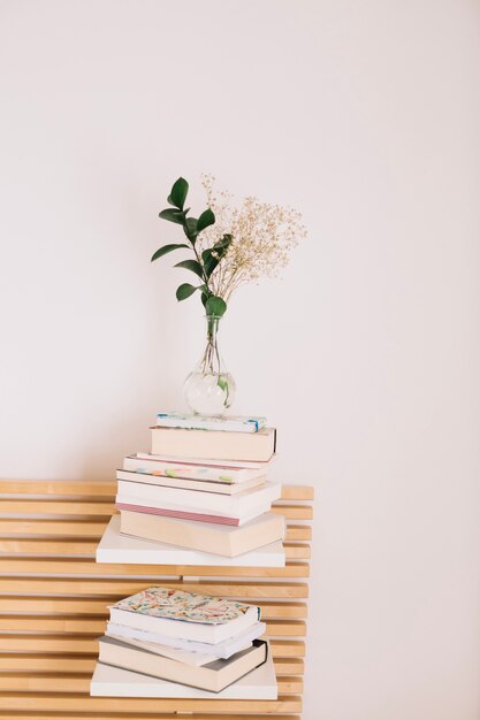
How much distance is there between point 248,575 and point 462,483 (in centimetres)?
60

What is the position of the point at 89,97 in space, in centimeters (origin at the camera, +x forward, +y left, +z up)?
(205, 38, 67)

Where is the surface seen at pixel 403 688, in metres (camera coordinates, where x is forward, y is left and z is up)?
(2.06, -0.42, -0.84)

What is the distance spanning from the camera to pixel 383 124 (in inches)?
81.8

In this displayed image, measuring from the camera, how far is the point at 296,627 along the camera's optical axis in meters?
1.96

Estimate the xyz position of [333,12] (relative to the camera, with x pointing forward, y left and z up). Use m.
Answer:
(2.08, -0.24, 0.90)

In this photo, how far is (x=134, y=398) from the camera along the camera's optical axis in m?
2.04

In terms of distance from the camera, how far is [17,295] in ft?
6.68

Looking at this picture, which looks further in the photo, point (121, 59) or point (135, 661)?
point (121, 59)

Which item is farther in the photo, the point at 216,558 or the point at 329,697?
the point at 329,697

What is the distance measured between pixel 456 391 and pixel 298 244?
56 cm

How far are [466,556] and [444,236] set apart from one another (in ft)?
2.72

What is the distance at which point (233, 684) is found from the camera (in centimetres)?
161

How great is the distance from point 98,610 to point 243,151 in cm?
120

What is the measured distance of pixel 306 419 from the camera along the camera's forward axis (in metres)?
2.06

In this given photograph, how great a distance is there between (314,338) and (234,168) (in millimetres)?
482

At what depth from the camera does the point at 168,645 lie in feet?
5.32

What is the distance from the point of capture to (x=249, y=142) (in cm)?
206

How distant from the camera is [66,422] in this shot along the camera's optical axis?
80.2 inches

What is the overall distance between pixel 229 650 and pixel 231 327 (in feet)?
2.63
